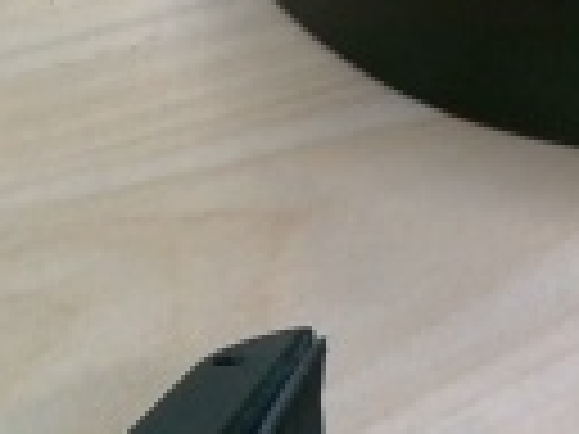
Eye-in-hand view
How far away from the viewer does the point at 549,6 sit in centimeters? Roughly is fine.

12

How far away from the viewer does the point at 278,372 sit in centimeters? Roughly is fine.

9

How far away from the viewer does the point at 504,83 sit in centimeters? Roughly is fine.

14

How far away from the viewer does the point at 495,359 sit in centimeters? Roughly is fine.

13

